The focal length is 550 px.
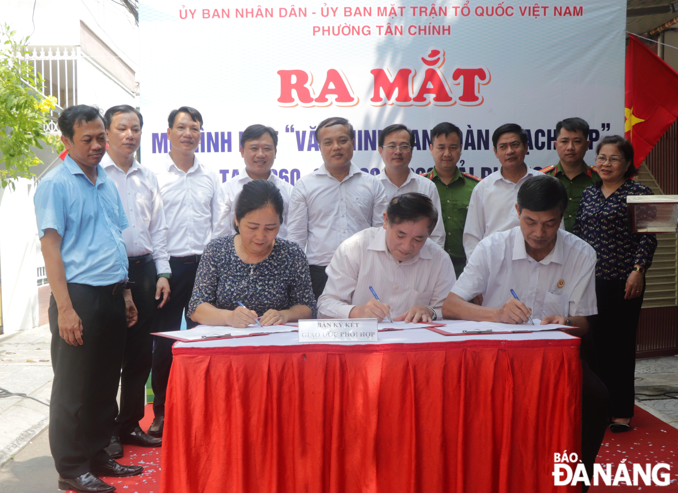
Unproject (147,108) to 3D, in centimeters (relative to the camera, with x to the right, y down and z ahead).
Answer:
(-133, -96, 380)

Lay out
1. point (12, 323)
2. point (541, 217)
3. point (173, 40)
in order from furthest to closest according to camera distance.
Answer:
1. point (12, 323)
2. point (173, 40)
3. point (541, 217)

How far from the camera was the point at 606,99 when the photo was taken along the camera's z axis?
3926 mm

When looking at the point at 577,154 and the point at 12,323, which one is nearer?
the point at 577,154

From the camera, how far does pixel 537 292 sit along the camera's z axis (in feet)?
8.19

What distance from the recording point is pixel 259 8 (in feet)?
12.6

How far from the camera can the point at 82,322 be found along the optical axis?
97.0 inches

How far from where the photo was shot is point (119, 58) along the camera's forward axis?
412 inches

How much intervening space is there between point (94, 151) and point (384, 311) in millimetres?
1499

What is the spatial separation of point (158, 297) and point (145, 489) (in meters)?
1.02

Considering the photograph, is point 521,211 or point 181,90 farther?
point 181,90

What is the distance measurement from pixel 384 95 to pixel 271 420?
273 cm

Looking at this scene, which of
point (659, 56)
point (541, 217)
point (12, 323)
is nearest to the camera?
point (541, 217)

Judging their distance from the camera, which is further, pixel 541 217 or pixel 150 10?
pixel 150 10

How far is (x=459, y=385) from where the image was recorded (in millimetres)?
1838

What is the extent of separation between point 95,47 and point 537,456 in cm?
943

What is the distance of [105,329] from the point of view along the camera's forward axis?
2.60 m

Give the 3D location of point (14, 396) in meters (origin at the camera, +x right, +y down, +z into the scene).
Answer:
(-2.48, 1.15, 4.19)

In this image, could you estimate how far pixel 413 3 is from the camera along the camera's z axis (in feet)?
12.6

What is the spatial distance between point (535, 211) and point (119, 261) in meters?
1.91

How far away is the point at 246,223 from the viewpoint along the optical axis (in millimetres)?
2381

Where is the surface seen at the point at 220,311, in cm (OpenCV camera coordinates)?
(-50, 27, 230)

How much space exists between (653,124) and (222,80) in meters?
3.20
